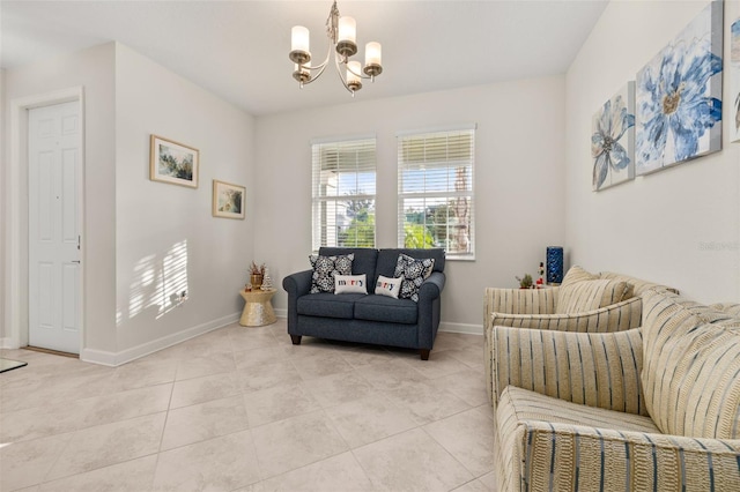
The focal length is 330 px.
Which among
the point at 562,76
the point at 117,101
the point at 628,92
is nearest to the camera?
the point at 628,92

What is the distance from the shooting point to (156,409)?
2.06 meters

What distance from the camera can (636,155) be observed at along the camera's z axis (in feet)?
6.41

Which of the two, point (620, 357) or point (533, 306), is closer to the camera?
point (620, 357)

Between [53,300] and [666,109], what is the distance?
4.95 metres

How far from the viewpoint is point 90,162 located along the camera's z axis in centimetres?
291

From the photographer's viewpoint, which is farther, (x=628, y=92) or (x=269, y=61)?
(x=269, y=61)

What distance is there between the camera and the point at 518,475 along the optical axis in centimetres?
75

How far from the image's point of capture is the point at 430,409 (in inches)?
81.3

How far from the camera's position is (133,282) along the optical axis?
117 inches

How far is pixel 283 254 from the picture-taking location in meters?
4.49

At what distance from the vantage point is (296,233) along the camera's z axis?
4430 mm

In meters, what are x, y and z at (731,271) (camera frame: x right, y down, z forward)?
(1.43, 0.10, 1.30)

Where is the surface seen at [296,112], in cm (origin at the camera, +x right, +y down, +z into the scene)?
(-98, -179, 441)

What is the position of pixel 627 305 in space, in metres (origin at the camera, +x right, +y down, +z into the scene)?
(1.19, 0.28, 1.52)

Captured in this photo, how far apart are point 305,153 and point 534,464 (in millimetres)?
4209

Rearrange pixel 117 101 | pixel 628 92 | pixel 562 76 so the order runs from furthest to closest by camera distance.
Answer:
pixel 562 76
pixel 117 101
pixel 628 92

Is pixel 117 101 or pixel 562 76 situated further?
pixel 562 76

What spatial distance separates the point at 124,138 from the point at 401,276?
9.27 ft

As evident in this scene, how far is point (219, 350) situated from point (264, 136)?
2.90 metres

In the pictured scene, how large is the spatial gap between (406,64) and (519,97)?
4.33 ft

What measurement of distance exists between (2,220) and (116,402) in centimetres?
260

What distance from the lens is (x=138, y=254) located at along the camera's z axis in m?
3.03
